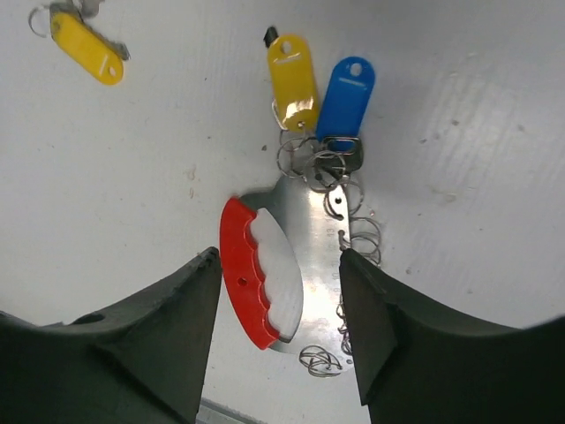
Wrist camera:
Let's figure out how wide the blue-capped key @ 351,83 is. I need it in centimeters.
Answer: approximately 2.2 cm
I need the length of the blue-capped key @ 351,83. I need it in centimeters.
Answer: approximately 4.0 cm
